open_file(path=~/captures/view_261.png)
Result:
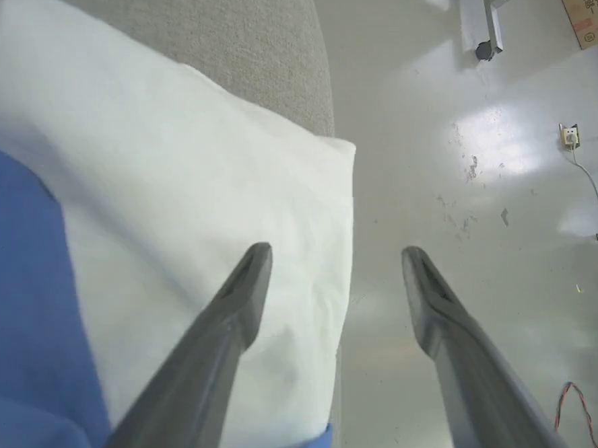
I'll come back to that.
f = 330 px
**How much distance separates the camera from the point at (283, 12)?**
about 7.9 inches

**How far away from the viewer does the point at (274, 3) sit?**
about 7.8 inches

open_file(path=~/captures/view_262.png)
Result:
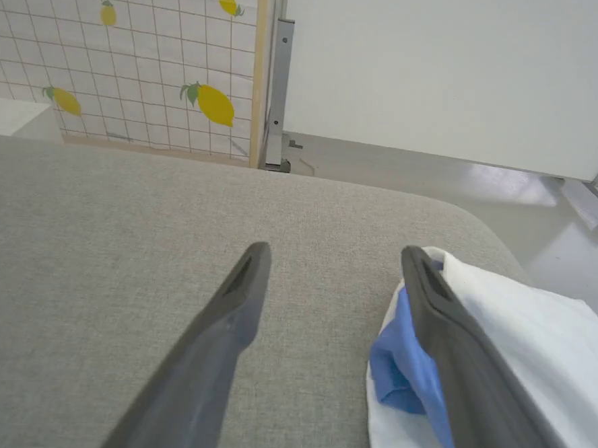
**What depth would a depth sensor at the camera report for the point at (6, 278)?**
about 7.4 inches

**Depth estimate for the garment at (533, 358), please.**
about 6.3 inches

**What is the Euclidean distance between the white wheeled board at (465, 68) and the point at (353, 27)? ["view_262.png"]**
about 12.8 inches

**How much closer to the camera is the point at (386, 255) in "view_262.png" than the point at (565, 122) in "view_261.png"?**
43.9 inches

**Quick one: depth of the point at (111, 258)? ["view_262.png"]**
about 8.3 inches

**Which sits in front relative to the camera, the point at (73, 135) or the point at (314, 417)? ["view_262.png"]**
the point at (314, 417)

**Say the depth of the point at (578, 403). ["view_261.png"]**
about 44.0 inches

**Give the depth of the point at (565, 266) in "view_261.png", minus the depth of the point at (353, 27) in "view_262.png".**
14.8 inches

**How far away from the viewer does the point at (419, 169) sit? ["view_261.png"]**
about 31.8 inches

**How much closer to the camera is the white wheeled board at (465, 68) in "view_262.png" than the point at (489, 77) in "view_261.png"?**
8.4 inches

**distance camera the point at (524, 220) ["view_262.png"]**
about 37.8 inches

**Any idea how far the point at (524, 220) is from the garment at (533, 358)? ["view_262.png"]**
about 38.9 inches

